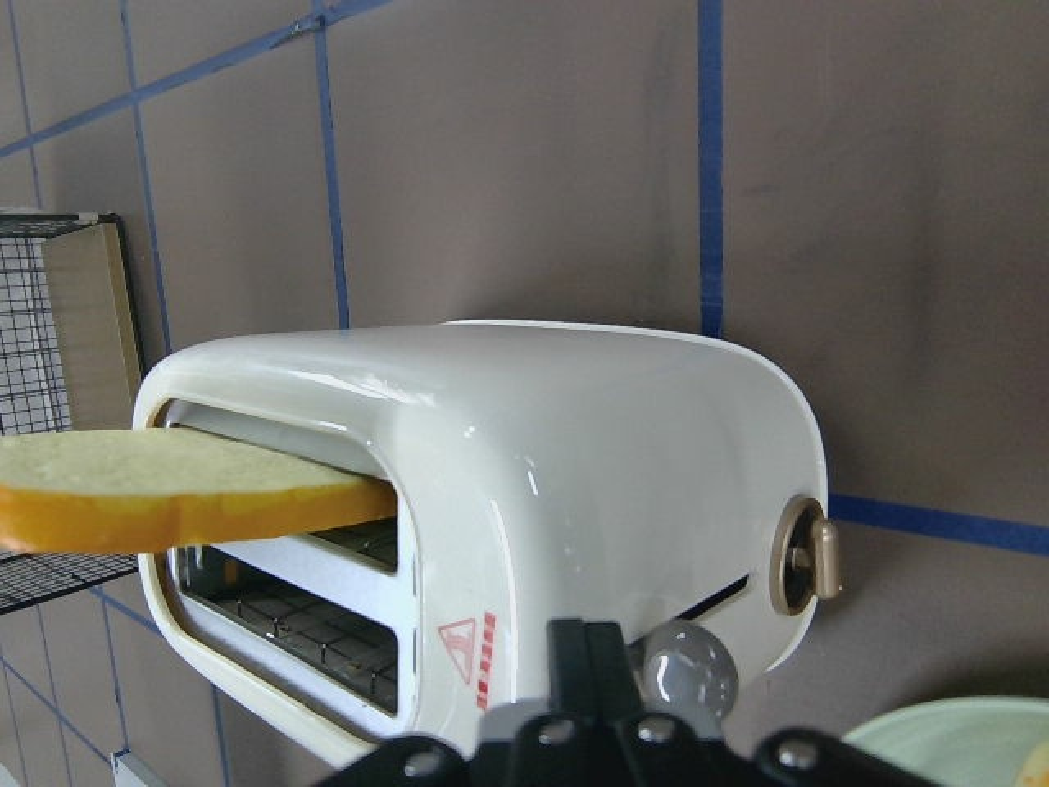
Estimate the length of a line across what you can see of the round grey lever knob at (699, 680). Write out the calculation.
Real size: about 2.1 cm
Edge pixels: (643, 658), (734, 695)
Size in pixels = sqrt((734 - 643)^2 + (695 - 658)^2) = 98 px
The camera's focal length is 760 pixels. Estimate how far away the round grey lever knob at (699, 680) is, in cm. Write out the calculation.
Depth = focal length * real size / size in pixels = 760 * 2.1 / 98 = 16.3 cm
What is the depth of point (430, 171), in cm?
39.9
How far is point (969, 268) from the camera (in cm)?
24.8
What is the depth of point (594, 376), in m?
0.211
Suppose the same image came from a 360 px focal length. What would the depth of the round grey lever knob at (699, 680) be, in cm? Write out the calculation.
Depth = focal length * real size / size in pixels = 360 * 2.1 / 98 = 7.7 cm
